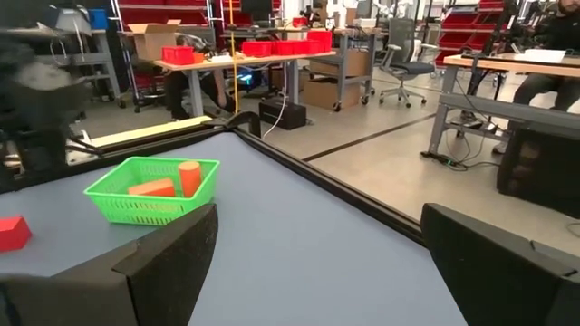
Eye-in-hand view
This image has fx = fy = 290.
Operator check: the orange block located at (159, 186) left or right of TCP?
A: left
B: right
A

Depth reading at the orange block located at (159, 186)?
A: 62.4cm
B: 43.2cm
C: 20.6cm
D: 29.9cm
B

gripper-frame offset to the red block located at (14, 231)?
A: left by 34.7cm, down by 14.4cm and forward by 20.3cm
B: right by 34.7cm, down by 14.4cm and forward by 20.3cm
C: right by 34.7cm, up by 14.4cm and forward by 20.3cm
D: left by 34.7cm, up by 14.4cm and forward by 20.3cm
A

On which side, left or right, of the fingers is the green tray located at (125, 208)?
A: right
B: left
B

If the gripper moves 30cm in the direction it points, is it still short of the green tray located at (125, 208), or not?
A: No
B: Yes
A

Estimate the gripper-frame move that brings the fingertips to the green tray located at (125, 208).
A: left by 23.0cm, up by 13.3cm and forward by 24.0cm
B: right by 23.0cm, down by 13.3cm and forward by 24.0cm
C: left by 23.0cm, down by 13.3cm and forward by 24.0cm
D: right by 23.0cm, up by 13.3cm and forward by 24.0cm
C

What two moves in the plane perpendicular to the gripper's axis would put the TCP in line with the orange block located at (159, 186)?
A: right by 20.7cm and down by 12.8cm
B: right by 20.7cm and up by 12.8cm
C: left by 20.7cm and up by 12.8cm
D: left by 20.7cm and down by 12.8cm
D

